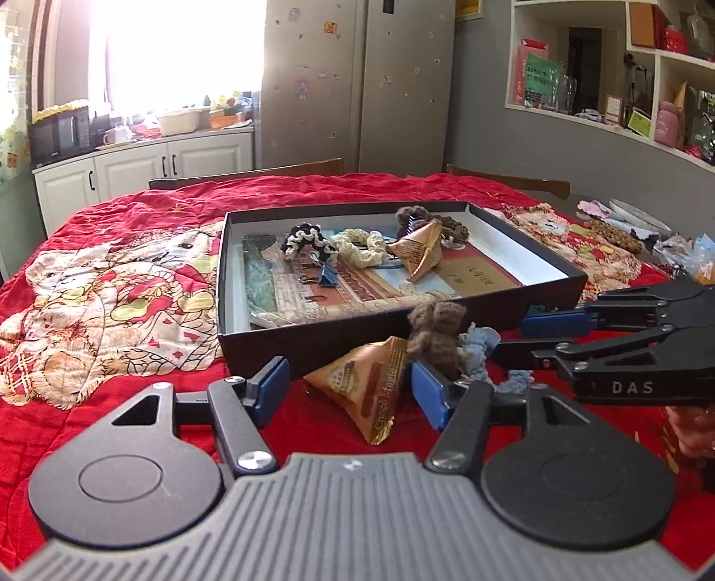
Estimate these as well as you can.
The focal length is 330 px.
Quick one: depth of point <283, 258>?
32.7 cm
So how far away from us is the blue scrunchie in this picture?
20.6 cm
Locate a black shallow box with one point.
<313, 341>
